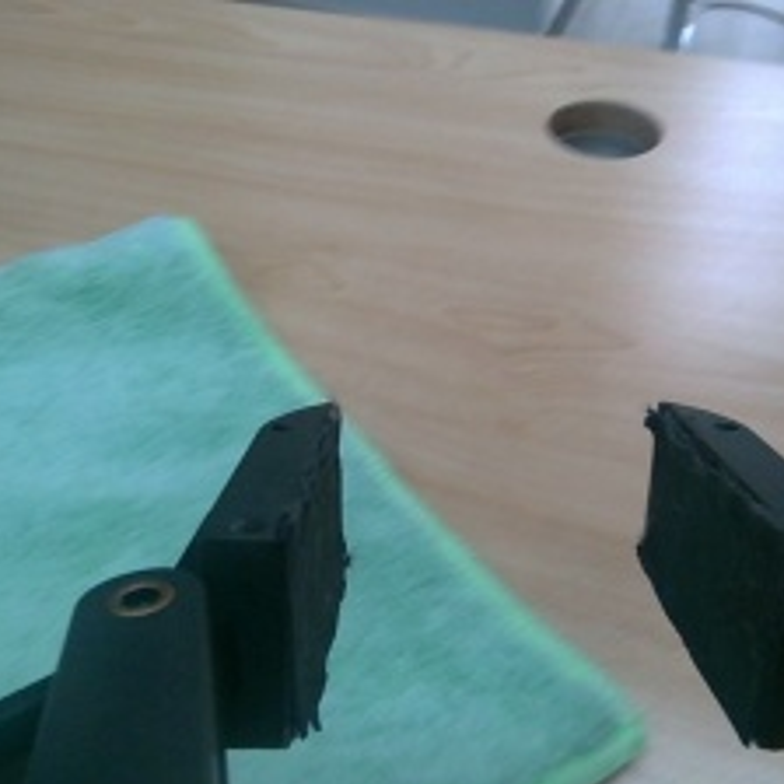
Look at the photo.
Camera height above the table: 17.2 centimeters
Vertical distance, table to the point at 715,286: 0.0 centimeters
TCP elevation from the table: 8.2 centimeters
